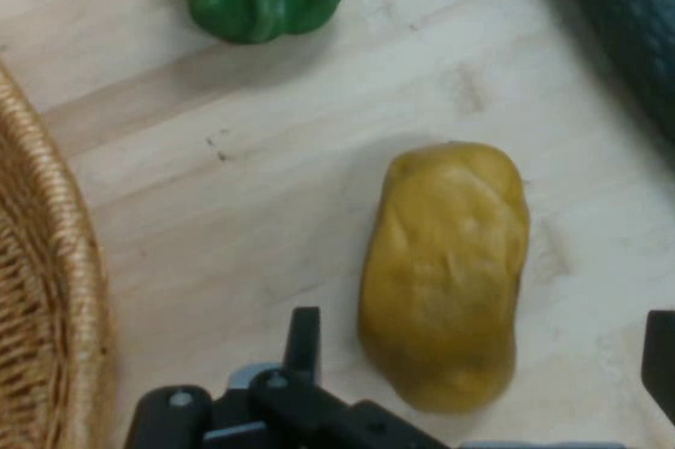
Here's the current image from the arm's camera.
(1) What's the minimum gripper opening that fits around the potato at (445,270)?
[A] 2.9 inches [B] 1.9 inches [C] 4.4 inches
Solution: [B] 1.9 inches
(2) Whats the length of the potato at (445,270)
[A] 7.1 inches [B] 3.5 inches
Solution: [B] 3.5 inches
